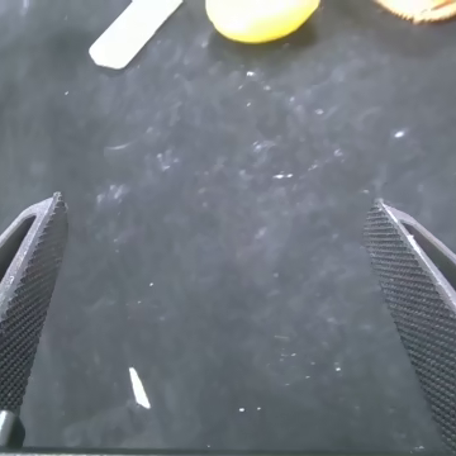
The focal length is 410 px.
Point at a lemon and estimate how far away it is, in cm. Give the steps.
Location: (253, 20)
Endpoints: (210, 21), (305, 21)
Span in the image = 305 − 210 = 95 px
True span ≈ 7.1 cm
Depth = focal length × true span / span in the image = 410 × 7.1 / 95 = 30.6 cm
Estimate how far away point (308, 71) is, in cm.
29.7
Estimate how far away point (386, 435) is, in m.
0.178
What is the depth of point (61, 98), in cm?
35.7
